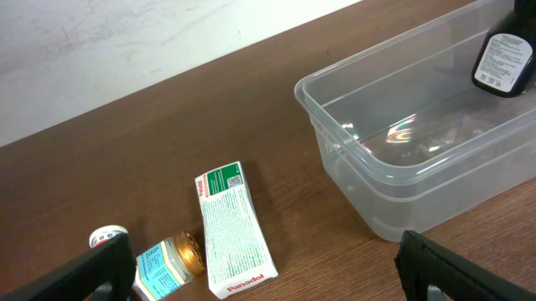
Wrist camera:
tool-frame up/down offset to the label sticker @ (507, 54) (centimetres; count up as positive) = +4.9
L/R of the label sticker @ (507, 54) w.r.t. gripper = right
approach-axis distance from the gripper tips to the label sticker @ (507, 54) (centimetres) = 13.9
